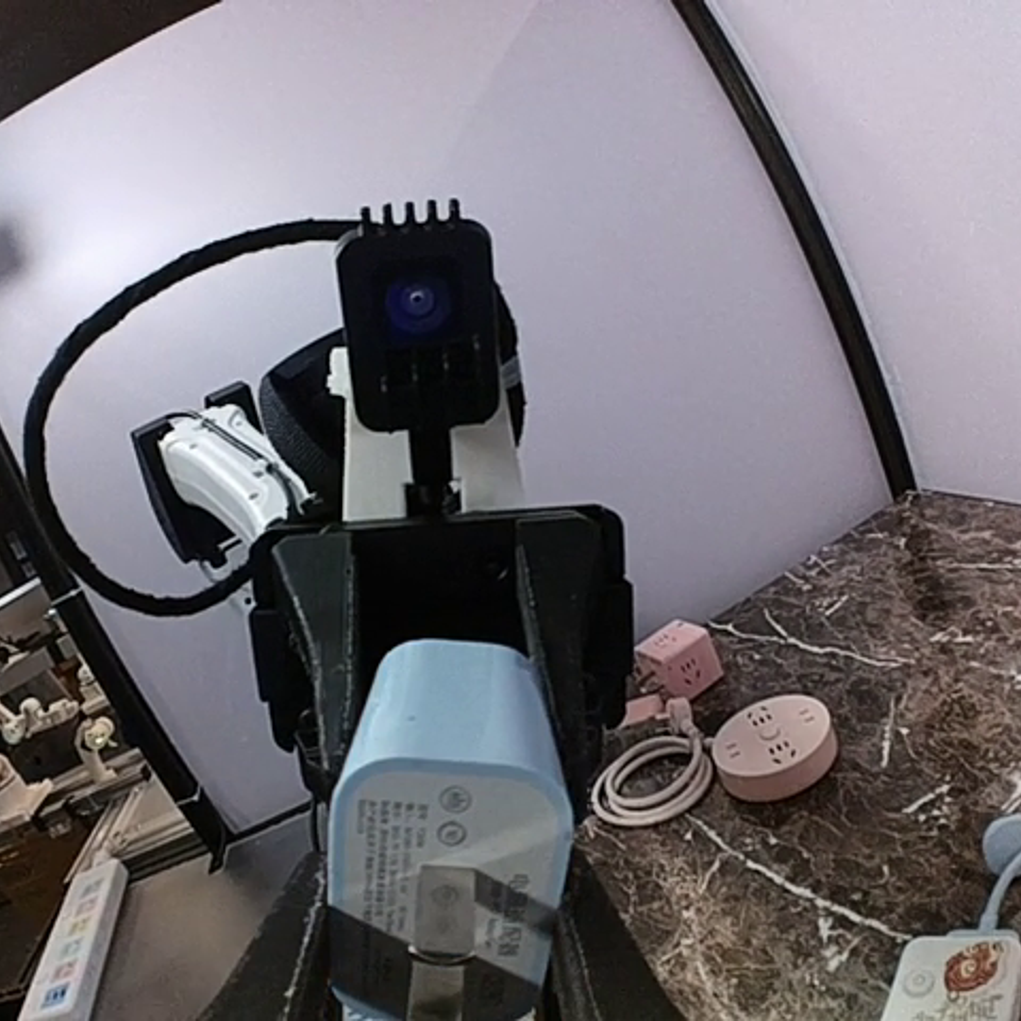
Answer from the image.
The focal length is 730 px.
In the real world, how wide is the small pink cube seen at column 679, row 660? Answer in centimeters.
roughly 7.1 centimeters
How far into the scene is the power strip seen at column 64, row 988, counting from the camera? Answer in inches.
roughly 22.0 inches
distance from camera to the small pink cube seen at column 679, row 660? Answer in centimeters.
roughly 66.7 centimeters
